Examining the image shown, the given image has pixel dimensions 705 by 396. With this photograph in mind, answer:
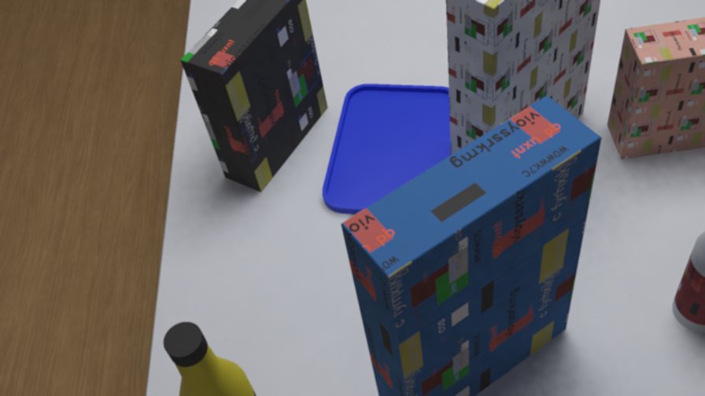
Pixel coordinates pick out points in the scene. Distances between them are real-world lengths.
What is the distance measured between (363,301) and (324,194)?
0.333 metres

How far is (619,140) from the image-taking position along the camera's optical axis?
0.948 meters

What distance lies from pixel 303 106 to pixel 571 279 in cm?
41.8

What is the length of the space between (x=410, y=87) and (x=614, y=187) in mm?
292

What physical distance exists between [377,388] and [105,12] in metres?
2.299

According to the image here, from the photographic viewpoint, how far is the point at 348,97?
106.0 centimetres

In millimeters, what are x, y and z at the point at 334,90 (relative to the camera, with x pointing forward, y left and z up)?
(1086, 24, 145)

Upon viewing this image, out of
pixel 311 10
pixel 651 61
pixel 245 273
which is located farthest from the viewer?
pixel 311 10

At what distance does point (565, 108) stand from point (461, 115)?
0.560 feet

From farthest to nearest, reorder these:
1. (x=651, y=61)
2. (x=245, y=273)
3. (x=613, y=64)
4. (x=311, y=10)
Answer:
(x=311, y=10)
(x=613, y=64)
(x=245, y=273)
(x=651, y=61)

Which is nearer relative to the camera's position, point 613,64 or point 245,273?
point 245,273

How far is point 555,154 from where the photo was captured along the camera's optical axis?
23.30 inches

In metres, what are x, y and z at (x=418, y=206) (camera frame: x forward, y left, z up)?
(0.577, -0.048, -0.006)

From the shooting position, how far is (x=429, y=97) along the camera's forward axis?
1052mm

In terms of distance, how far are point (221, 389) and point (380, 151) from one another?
0.438 meters

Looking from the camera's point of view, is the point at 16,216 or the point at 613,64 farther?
the point at 16,216

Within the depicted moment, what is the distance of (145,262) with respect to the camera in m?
2.080

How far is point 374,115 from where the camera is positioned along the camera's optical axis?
1045 mm

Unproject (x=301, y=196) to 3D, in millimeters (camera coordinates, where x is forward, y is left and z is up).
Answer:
(980, 62, 2)

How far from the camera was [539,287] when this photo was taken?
0.713 m

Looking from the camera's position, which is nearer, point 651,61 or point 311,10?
point 651,61

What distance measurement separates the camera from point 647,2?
1120 mm

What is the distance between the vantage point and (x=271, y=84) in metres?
0.925
